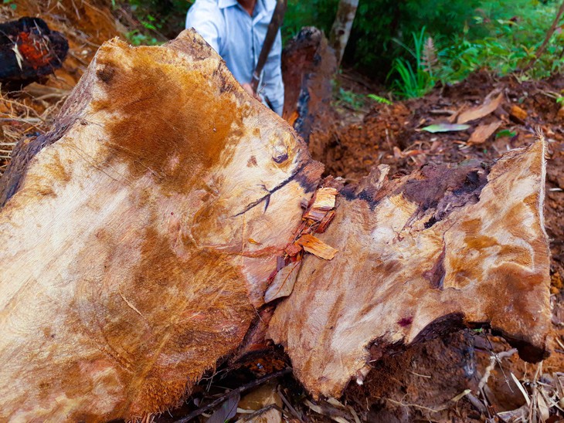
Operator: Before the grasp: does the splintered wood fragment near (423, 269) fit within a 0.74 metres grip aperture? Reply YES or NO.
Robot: YES
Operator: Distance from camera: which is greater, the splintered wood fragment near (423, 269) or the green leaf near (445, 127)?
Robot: Of the splintered wood fragment near (423, 269) and the green leaf near (445, 127), the one sitting further away is the green leaf.
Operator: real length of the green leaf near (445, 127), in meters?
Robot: The span of the green leaf near (445, 127) along its longest direction is 0.18 metres.
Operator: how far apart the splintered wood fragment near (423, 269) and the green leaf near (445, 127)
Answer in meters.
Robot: In the real scene, the splintered wood fragment near (423, 269) and the green leaf near (445, 127) are separated by 0.95 metres, point to point.
